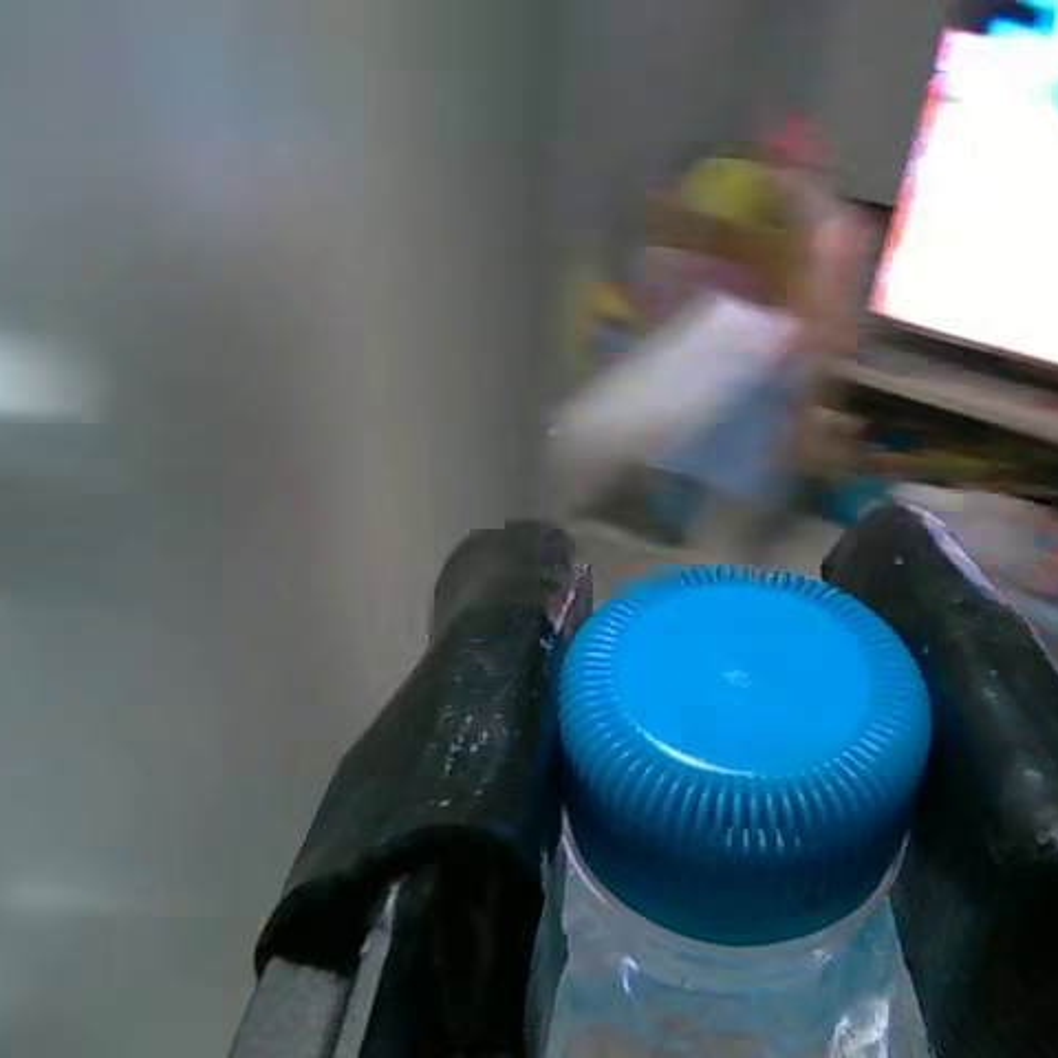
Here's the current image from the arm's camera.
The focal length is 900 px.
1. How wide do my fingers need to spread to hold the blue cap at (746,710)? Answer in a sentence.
A grasp on the blue cap at (746,710) requires a jaw opening of about 1.0 in.
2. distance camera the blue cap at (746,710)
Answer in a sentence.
The range from the camera to the blue cap at (746,710) is 2.6 in.
